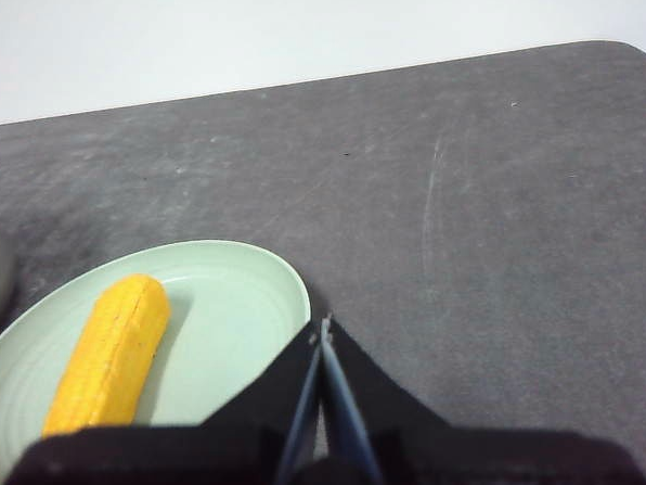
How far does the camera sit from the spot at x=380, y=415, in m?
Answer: It's 0.08 m away.
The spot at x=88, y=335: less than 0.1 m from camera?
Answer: nope
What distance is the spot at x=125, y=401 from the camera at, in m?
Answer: Roughly 0.26 m.
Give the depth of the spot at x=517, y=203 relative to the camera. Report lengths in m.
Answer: Somewhere near 0.38 m.
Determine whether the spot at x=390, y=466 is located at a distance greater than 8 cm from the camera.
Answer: nope
